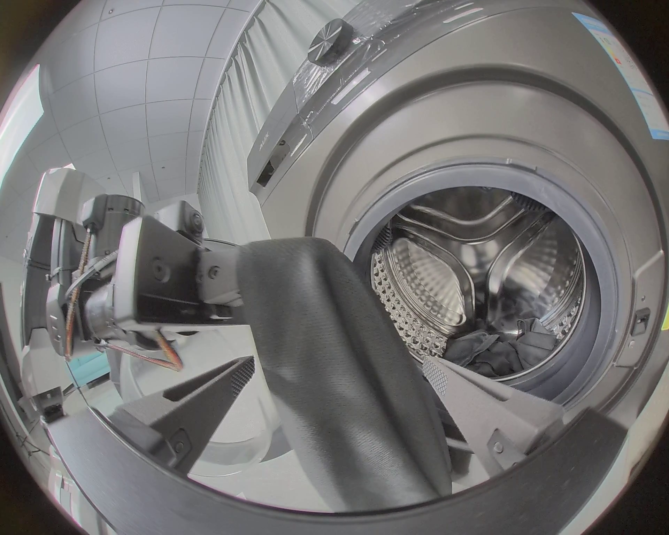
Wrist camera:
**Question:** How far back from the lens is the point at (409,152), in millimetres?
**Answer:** 134 millimetres

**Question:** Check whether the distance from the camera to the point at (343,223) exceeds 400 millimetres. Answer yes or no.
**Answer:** no

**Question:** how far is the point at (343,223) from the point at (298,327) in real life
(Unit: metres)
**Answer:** 0.16 metres

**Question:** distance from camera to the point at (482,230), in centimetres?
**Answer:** 31 centimetres

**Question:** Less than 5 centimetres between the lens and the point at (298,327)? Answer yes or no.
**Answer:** no

